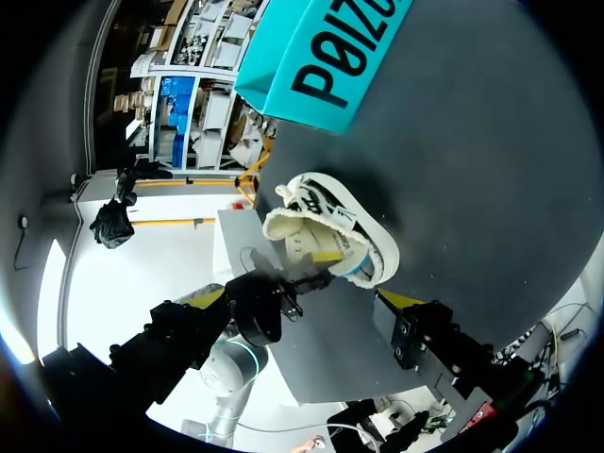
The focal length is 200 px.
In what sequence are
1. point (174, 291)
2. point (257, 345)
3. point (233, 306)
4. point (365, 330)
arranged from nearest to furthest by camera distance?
point (257, 345), point (233, 306), point (365, 330), point (174, 291)

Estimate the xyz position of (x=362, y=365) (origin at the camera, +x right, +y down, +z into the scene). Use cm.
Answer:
(11.3, 26.9, 29.6)

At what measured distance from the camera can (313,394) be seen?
17.23 inches

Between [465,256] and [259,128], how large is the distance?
1869mm

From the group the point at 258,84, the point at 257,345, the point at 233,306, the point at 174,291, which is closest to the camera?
the point at 257,345

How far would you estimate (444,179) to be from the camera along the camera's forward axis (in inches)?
7.43

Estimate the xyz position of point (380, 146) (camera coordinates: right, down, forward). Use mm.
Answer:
(115, -115, 265)

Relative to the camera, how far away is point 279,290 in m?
0.26

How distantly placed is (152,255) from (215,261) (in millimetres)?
1283

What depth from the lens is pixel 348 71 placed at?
0.23m

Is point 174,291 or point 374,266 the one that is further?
point 174,291

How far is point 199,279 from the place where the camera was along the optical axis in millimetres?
1570

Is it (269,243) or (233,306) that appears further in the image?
(269,243)

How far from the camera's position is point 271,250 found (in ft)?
1.89

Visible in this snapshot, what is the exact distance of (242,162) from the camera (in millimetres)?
2457

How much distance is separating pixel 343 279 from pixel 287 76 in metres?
0.34

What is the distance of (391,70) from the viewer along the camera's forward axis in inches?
8.64

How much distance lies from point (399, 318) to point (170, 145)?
2959 mm

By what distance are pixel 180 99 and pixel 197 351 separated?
7.442 feet

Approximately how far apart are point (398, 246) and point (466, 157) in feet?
0.49

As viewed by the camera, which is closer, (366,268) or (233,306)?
(233,306)

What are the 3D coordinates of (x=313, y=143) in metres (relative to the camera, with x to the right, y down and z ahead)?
(0.022, -0.170, 0.400)

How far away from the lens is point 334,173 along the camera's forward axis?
1.160ft
